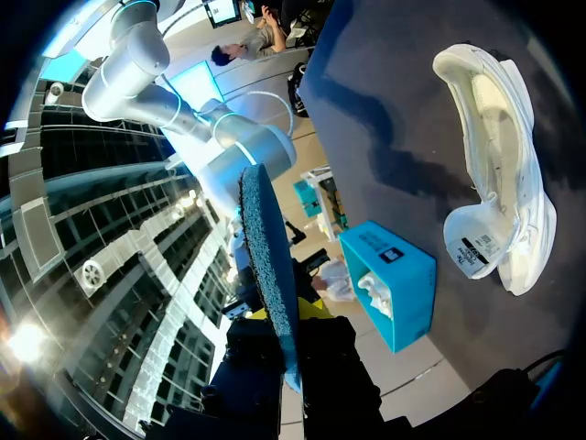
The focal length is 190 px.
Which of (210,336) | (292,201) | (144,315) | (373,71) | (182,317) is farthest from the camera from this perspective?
(210,336)

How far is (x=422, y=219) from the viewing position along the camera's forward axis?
14.57 inches

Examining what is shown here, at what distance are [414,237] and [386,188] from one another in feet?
0.51

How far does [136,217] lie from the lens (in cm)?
383.2

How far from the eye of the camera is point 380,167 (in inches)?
18.62

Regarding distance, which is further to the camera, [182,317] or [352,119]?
[182,317]

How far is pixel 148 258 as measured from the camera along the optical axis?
351.8 centimetres

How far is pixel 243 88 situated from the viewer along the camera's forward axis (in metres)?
1.62

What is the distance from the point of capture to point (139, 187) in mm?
4042

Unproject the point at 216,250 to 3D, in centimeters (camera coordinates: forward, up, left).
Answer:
(626.7, -90.1, 257.6)

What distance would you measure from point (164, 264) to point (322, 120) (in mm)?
4798

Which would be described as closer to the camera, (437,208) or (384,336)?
(437,208)

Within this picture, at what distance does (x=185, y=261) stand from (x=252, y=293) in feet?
19.13

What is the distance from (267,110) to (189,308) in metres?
4.88

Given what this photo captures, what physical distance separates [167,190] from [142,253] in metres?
2.51

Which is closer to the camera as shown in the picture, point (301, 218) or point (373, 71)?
point (373, 71)

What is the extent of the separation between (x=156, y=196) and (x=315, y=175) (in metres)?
4.99

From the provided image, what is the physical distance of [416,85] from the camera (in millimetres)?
210

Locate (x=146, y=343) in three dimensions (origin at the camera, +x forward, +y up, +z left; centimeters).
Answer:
(255.9, -243.3, 296.4)

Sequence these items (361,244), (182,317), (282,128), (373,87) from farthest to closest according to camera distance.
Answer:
1. (182,317)
2. (282,128)
3. (361,244)
4. (373,87)

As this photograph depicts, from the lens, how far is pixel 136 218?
3.83 metres

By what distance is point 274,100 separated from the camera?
179.3cm

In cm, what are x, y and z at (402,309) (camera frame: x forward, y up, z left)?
(37.4, -20.2, -26.3)
